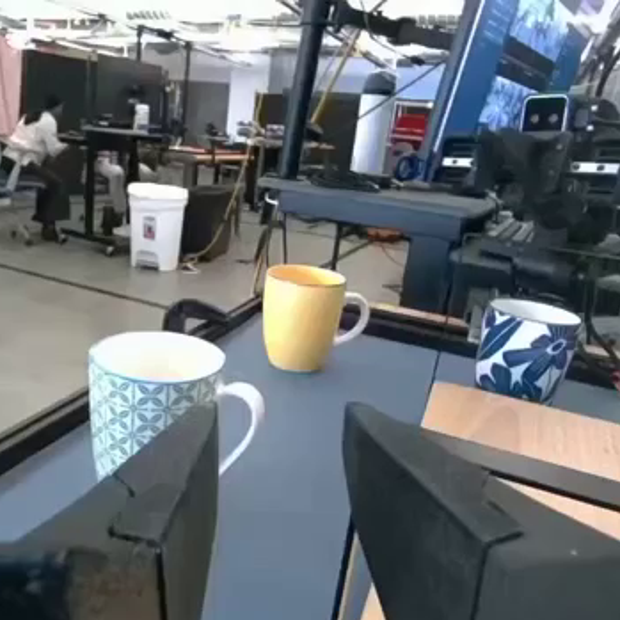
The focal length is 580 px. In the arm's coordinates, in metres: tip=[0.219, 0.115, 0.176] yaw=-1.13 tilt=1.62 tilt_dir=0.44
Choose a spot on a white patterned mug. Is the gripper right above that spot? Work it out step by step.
White patterned mug: pixel (157, 400)
Spot straight below the gripper: below the picture
Offset right in the picture ≈ -0.044 m
Offset up in the picture ≈ 0.190 m
Picture right, in the arm's axes = (cos(yaw), sin(yaw)) = (cos(-1.13), sin(-1.13)) = (0.427, -0.904)
Picture up, in the arm's axes = (-sin(yaw), cos(yaw)) = (0.904, 0.427)
Move = offset right × picture right + offset up × picture up = -0.044 × (0.427, -0.904) + 0.190 × (0.904, 0.427) = (0.153, 0.121) m
New position = tip + move = (0.219, 0.115) + (0.153, 0.121) = (0.372, 0.236) m
Length of the move = √(0.153² + 0.121²) = 0.195 m
Lined up (within 0.02 m)? 0.195 ≥ 0.02, so no
